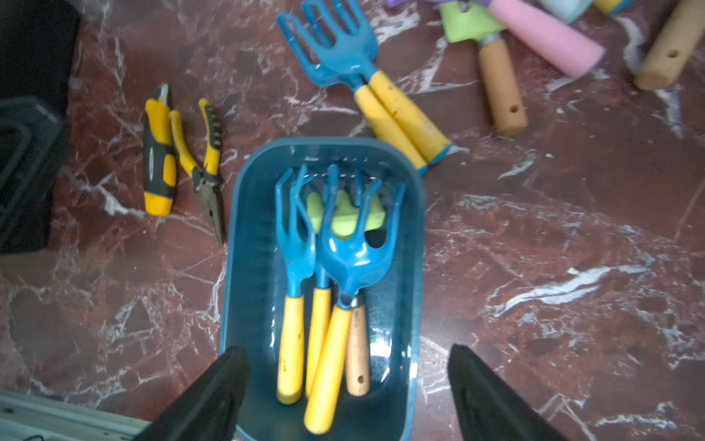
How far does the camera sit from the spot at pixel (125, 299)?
Maybe 32.0 cm.
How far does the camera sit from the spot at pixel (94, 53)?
Maybe 34.9 cm.
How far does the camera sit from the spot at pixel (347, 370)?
Maybe 23.5 cm.
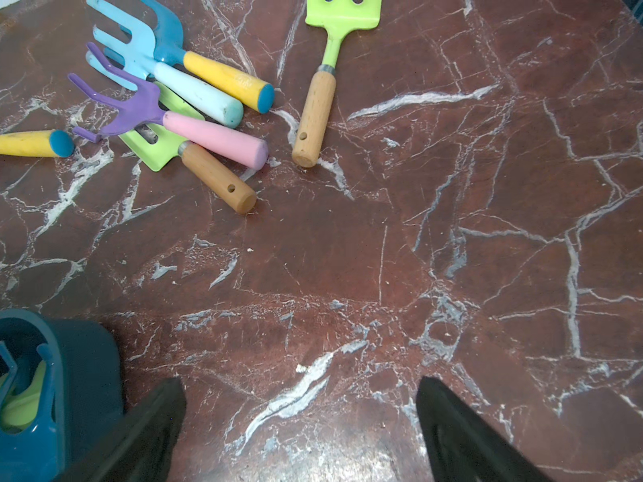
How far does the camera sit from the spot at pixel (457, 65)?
Maybe 25.8 cm.
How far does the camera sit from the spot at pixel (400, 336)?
Maybe 21.7 cm.
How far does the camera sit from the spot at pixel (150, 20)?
Maybe 29.9 cm.
